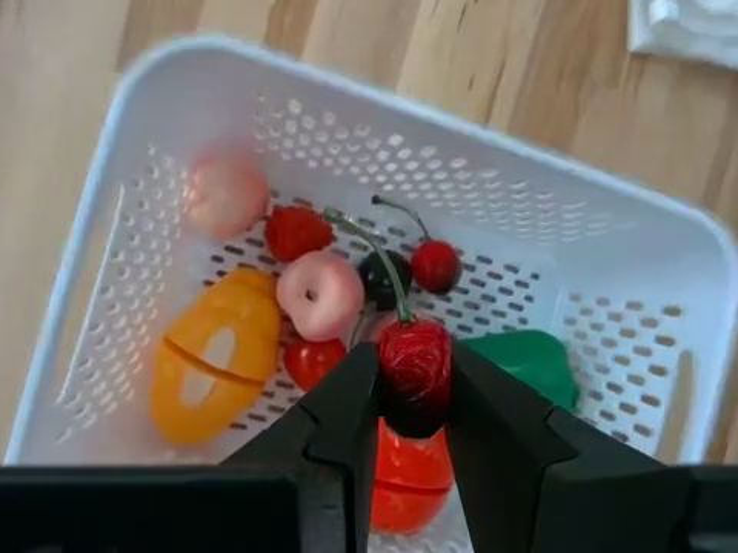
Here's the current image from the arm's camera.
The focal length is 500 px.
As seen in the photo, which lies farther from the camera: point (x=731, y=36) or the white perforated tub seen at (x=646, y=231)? Point (x=731, y=36).
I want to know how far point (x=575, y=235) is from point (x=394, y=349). 136 mm.
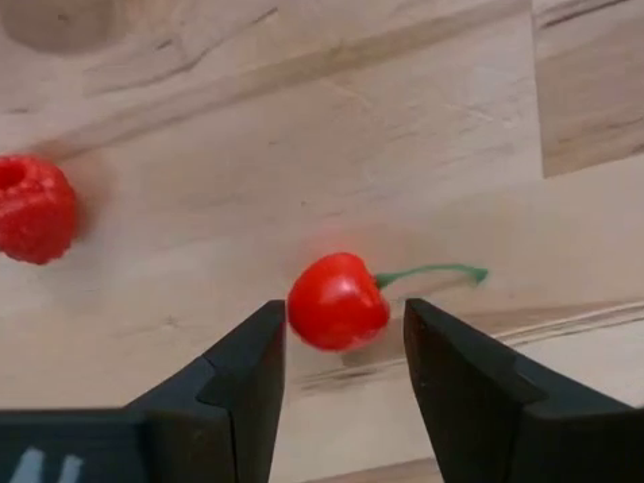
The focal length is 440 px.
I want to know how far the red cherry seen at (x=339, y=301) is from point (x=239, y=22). 69 mm.
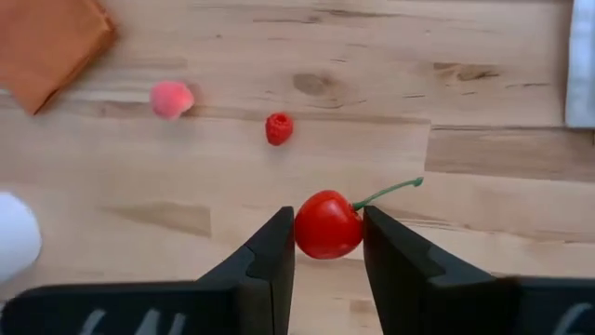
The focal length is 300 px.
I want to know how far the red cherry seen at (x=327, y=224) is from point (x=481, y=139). 212 mm.
